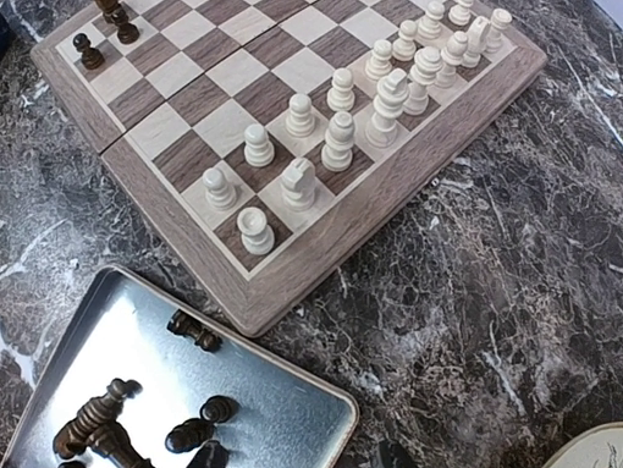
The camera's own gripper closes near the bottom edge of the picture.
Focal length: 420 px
From the hand's current position, the board at (243, 33) is to the left.
The straight-line distance between the gripper tips and the dark pawn at (92, 56) is 277 millimetres.
The Euclidean distance from the gripper fingertips to the grey tray at (290, 430) is 127 millimetres.
